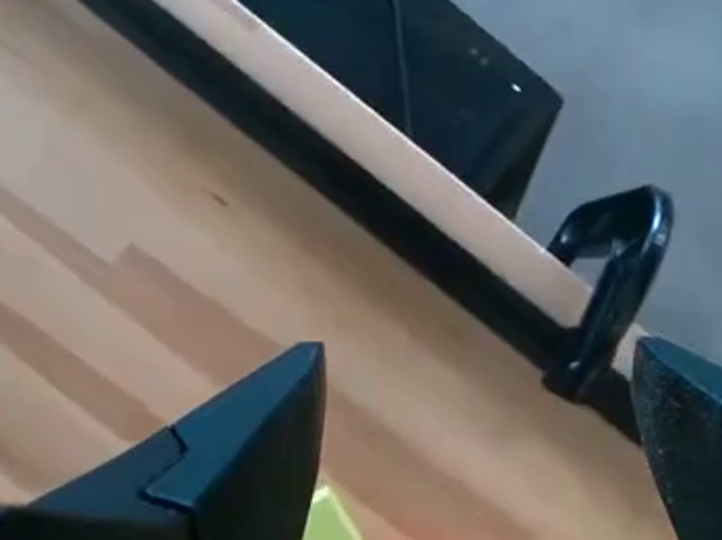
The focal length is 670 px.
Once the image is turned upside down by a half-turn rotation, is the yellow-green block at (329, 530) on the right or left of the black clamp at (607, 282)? right
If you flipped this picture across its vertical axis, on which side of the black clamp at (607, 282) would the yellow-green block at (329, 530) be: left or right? right
